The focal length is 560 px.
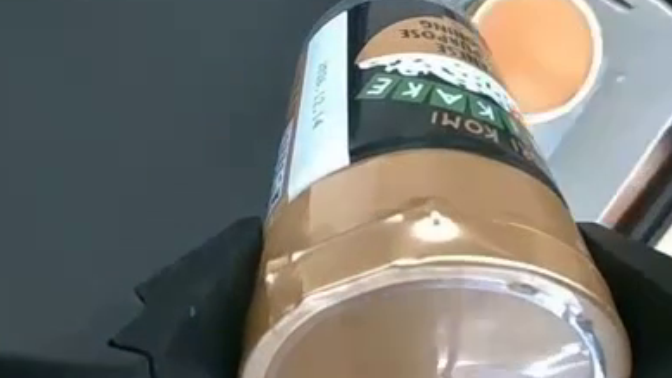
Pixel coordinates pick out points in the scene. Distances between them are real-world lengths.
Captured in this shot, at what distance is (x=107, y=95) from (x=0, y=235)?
4.48 inches

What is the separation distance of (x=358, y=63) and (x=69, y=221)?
299 millimetres

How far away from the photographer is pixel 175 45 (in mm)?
334

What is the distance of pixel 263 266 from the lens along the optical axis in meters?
0.091

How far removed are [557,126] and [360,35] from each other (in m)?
0.221

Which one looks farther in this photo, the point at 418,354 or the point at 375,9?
the point at 375,9

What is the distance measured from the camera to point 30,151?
0.349 metres

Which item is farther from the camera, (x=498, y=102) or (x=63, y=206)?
(x=63, y=206)

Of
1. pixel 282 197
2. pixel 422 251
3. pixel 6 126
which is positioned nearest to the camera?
pixel 422 251

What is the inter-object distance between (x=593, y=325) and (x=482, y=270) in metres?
0.020

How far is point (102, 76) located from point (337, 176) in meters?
0.287

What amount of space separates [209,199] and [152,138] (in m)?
0.051

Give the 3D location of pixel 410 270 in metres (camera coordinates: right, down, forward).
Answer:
(0.010, 0.011, 0.077)

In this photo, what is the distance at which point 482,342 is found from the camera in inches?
3.30

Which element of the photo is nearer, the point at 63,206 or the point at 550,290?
the point at 550,290

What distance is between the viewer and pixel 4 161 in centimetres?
35.1

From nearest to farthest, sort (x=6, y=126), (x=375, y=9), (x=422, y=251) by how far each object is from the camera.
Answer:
(x=422, y=251) → (x=375, y=9) → (x=6, y=126)

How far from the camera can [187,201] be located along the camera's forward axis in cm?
35.9

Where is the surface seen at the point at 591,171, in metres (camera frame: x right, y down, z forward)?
(0.137, -0.009, 0.290)

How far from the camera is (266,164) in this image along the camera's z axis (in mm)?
354

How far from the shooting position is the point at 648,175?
13.25 inches

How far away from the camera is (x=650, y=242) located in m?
0.343

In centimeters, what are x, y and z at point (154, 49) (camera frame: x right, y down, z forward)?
(-10.7, -8.4, 33.4)
